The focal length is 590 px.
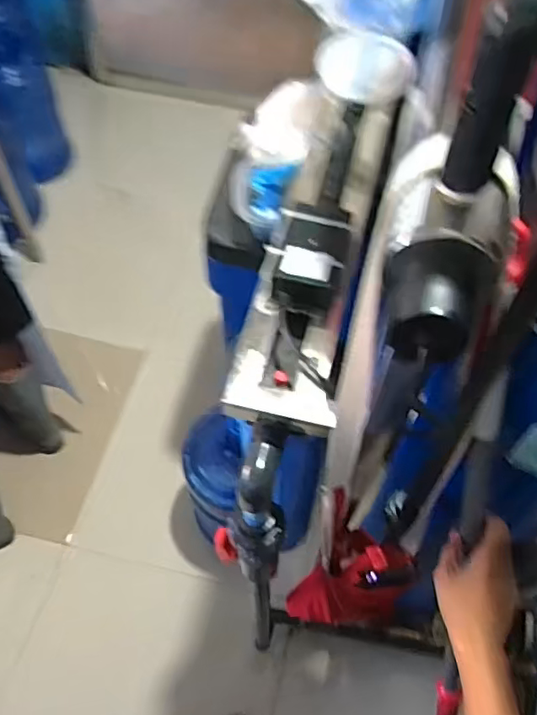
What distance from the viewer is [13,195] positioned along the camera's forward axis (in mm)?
1697

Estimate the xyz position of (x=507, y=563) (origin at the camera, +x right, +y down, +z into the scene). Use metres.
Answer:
(0.237, 0.206, 0.552)

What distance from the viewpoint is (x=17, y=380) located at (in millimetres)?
1304

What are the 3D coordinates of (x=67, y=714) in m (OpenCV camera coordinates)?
(-0.455, 0.813, 1.256)

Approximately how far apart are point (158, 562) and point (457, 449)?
1064 mm

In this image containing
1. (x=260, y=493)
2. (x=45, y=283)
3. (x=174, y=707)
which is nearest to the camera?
(x=260, y=493)

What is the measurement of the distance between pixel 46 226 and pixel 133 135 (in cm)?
39.0

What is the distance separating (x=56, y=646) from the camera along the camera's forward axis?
1.353 metres

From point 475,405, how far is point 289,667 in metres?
1.089

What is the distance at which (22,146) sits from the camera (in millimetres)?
1838

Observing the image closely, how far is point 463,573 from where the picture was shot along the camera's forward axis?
0.551 metres

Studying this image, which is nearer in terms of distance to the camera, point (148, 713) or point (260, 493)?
point (260, 493)

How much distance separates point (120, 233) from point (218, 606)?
1244mm

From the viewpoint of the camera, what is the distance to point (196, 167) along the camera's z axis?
196.1 centimetres

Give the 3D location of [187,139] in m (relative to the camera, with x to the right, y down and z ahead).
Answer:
(-0.242, -0.651, 1.938)

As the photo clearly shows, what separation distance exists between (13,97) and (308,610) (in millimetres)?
1651

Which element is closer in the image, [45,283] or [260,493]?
[260,493]

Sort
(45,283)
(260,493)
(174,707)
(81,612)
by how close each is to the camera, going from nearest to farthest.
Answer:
1. (260,493)
2. (174,707)
3. (81,612)
4. (45,283)

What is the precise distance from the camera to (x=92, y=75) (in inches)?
88.77

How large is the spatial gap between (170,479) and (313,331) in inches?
41.26

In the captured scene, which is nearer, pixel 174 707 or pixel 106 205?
pixel 174 707

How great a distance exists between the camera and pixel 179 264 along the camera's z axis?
6.663ft

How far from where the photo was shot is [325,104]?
74.0 cm
